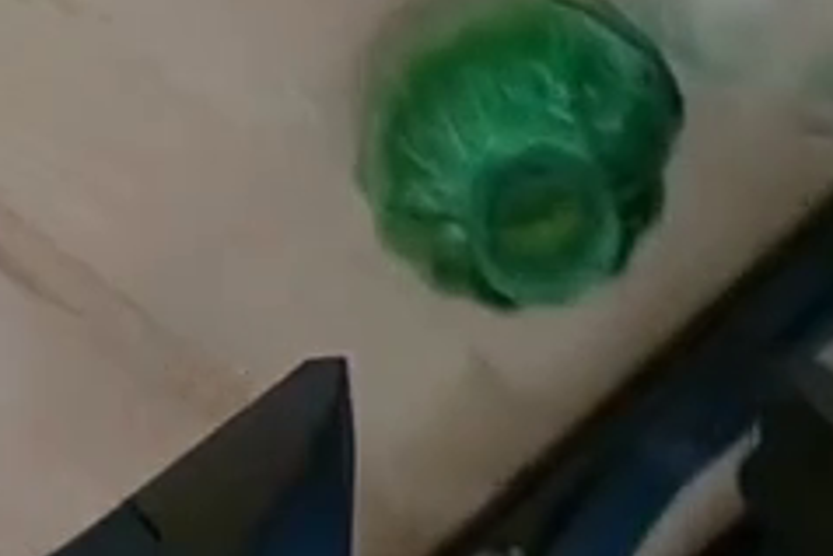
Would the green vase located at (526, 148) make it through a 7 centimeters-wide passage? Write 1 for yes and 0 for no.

1

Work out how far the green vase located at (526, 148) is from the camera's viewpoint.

19.9 centimeters

